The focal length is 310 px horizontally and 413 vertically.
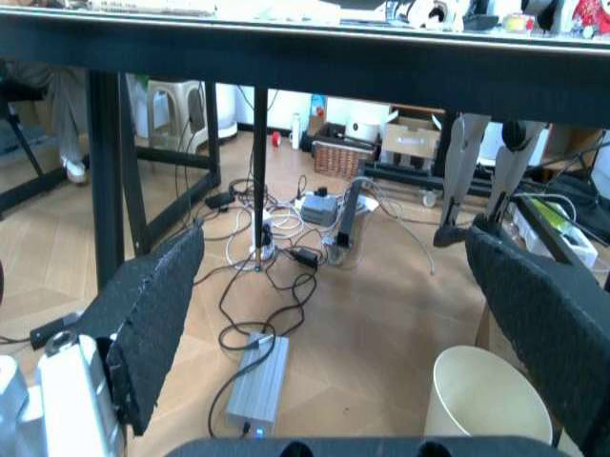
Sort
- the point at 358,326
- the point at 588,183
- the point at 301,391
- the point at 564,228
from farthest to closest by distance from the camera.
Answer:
1. the point at 588,183
2. the point at 564,228
3. the point at 358,326
4. the point at 301,391

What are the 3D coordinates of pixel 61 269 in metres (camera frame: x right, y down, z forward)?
(-1.052, 0.137, 1.331)

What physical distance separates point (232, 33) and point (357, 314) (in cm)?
104.5

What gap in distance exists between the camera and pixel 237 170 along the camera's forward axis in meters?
2.255

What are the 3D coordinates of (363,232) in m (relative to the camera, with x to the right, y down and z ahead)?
(0.332, 0.018, 1.695)

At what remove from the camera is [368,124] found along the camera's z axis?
2094mm

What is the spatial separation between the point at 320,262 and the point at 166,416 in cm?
81.3

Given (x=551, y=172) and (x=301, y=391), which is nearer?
(x=301, y=391)

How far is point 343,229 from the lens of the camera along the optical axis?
1.375 m

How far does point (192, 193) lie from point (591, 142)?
257.3 centimetres

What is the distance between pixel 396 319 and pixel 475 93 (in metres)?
1.043

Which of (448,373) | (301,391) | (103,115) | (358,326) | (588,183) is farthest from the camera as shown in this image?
(588,183)

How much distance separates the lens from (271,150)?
2616 millimetres

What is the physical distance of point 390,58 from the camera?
10.45 inches

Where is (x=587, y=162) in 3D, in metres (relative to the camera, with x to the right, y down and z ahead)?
(1.888, -0.326, 2.038)

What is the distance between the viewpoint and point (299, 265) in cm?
144.7

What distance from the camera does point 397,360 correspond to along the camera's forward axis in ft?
3.500

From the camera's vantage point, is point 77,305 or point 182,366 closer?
point 182,366

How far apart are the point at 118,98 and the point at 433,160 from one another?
6.366ft

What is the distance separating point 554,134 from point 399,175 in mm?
1121

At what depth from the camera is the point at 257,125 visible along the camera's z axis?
109.3 cm

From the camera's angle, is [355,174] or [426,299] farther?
[355,174]

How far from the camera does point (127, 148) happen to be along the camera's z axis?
1235mm
